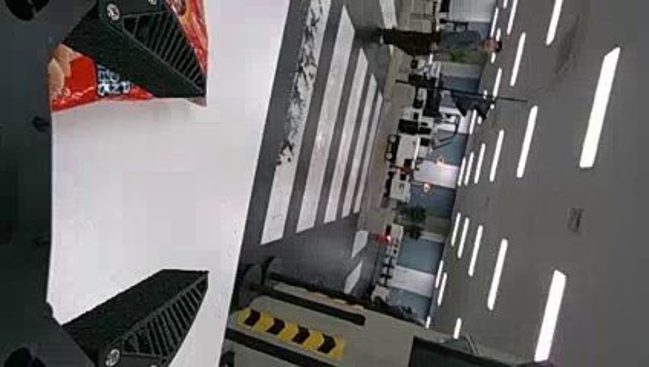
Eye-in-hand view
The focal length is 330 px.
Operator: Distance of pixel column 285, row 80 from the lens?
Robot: roughly 2341 millimeters
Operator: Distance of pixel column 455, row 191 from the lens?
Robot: roughly 13458 millimeters
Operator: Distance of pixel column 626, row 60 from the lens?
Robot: roughly 3224 millimeters
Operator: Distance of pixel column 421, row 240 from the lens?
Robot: roughly 13641 millimeters
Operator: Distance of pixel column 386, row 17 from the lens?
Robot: roughly 5101 millimeters
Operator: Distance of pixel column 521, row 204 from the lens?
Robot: roughly 5493 millimeters
